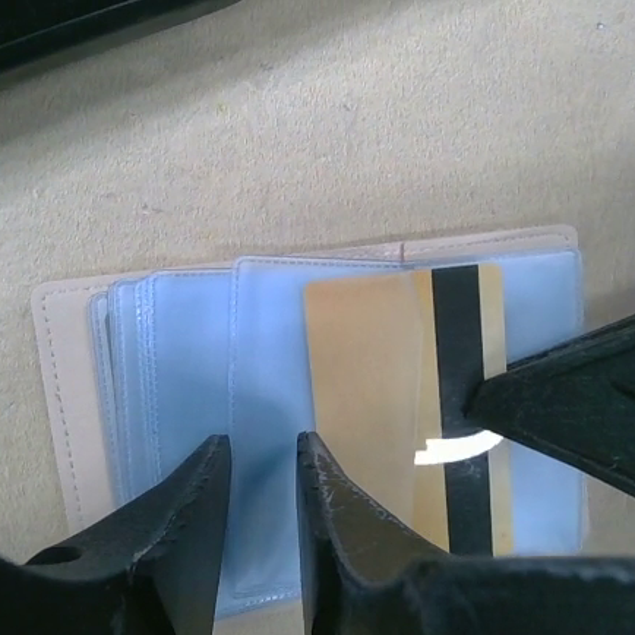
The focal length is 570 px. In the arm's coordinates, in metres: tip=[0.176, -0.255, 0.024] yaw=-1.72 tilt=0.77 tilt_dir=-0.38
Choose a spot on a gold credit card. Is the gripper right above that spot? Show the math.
Gold credit card: pixel (375, 375)
Spot straight below the gripper: (256, 439)
Offset right in the picture ~ 0.033 m
Offset up in the picture ~ 0.017 m
Picture right, in the arm's axes = (cos(yaw), sin(yaw)) = (cos(-1.72), sin(-1.72)) = (-0.149, -0.989)
Picture up, in the arm's axes = (-sin(yaw), cos(yaw)) = (0.989, -0.149)
Move = offset right * picture right + offset up * picture up = 0.033 * (-0.149, -0.989) + 0.017 * (0.989, -0.149) = (0.012, -0.035) m
Goal = tip + move = (0.176, -0.255) + (0.012, -0.035) = (0.188, -0.290) m
Distance to move = sqrt(0.012**2 + (-0.035)**2) = 0.037 m
Lined up (within 0.02 m)? 0.037 >= 0.02, so no
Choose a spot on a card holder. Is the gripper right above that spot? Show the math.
Card holder: pixel (256, 346)
Spot straight below the gripper: (256, 439)
Offset right in the picture ~ 0.000 m
Offset up in the picture ~ 0.025 m
Picture right, in the arm's axes = (cos(yaw), sin(yaw)) = (cos(-1.72), sin(-1.72)) = (-0.149, -0.989)
Picture up, in the arm's axes = (-sin(yaw), cos(yaw)) = (0.989, -0.149)
Move = offset right * picture right + offset up * picture up = 0.000 * (-0.149, -0.989) + 0.025 * (0.989, -0.149) = (0.025, -0.004) m
Goal = tip + move = (0.176, -0.255) + (0.025, -0.004) = (0.201, -0.259) m
Distance to move = sqrt(0.025**2 + (-0.004)**2) = 0.025 m
Lined up (within 0.02 m)? 0.025 >= 0.02, so no
